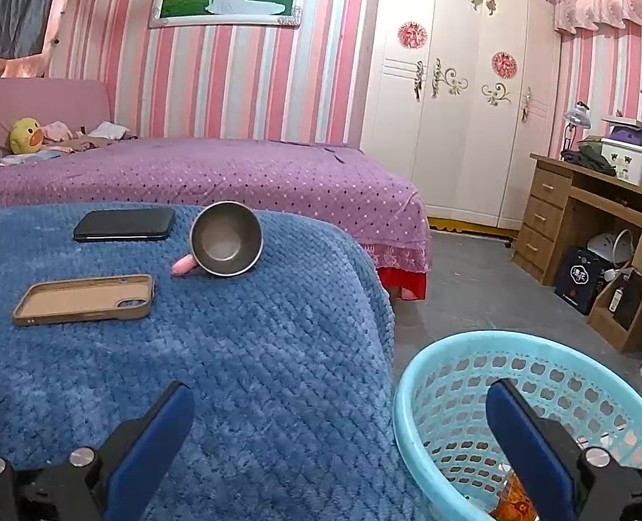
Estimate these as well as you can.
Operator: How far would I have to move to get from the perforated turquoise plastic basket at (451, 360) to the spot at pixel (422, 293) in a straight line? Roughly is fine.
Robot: 36in
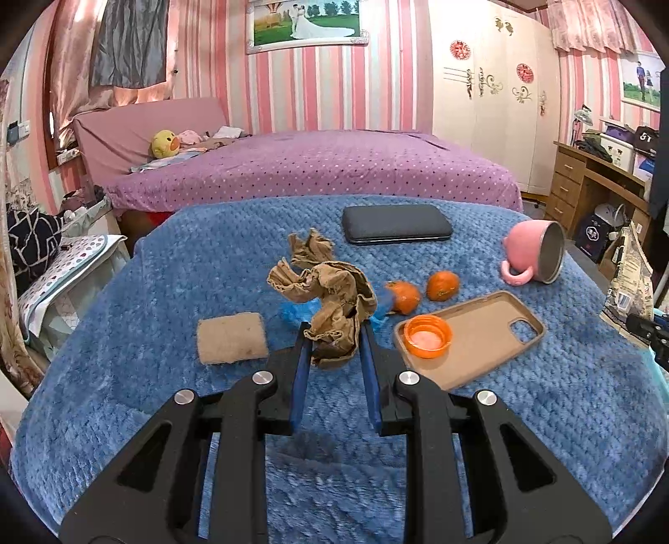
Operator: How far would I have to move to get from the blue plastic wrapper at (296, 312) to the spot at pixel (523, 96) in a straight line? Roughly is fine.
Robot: 115in
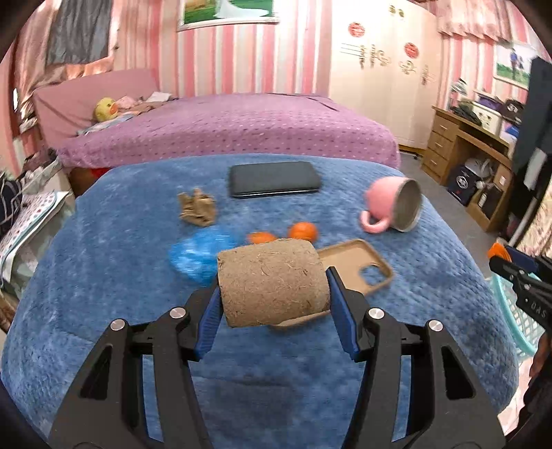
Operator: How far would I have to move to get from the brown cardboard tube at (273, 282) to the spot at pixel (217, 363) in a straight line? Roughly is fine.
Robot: 4in
